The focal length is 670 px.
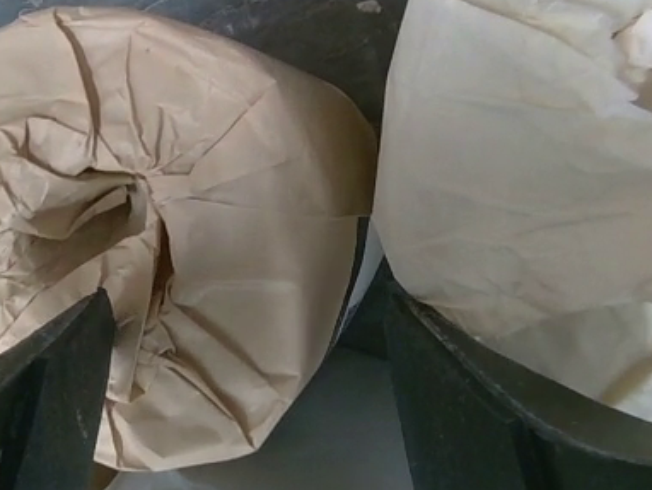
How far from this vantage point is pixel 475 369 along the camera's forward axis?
0.103m

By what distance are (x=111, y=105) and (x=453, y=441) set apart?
0.301ft

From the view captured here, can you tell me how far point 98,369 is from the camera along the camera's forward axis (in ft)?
0.437

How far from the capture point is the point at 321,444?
0.577ft

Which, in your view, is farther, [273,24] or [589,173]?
[273,24]

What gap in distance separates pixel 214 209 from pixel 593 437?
0.084 m

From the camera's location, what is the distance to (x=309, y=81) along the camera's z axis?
15.8 cm

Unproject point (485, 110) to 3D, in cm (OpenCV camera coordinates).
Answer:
(2.7, -2.3, 11.5)

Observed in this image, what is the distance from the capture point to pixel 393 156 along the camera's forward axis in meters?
0.129

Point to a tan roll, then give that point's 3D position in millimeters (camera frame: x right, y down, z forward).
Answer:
(142,287), at (-40, 9, 144)

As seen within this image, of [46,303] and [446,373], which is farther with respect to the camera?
[46,303]

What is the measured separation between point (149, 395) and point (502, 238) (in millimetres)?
82

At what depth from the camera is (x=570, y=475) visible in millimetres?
68

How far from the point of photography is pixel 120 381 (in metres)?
0.145

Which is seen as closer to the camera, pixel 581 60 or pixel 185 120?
pixel 581 60

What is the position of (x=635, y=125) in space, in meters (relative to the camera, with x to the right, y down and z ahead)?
(0.046, -0.018, 0.103)

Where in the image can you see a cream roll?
(586, 149)

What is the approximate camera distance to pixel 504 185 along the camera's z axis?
11.4 cm
